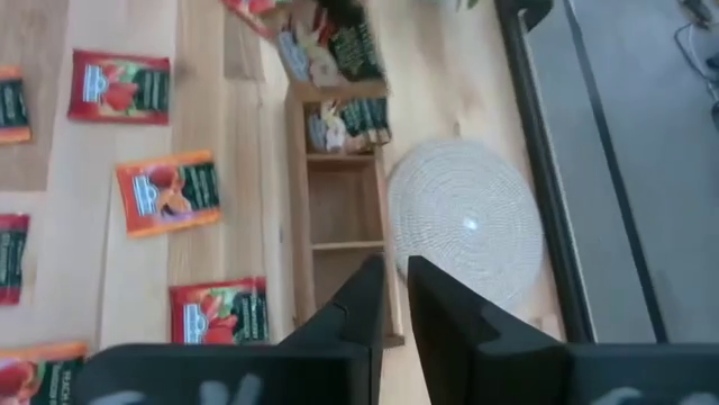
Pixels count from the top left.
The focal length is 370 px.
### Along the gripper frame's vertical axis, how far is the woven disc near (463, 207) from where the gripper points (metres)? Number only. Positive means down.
0.08

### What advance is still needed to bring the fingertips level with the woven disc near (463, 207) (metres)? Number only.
0.27

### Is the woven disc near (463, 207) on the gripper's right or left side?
right

